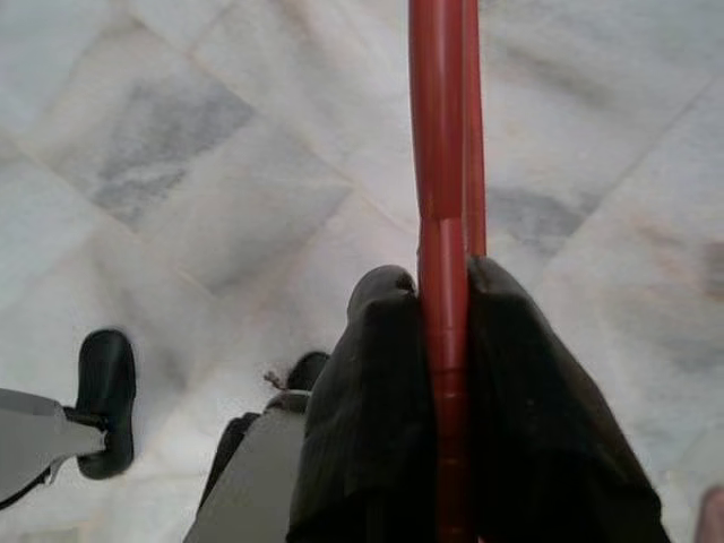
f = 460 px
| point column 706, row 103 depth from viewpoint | 67.7 cm |
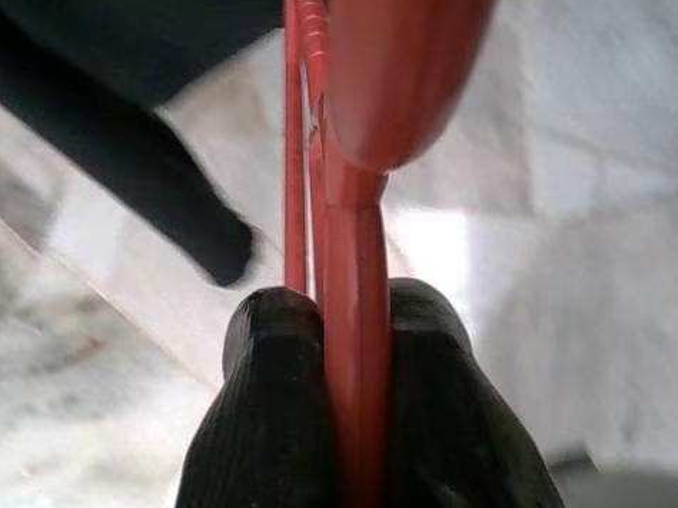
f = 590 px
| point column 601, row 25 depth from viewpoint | 80.0 cm |
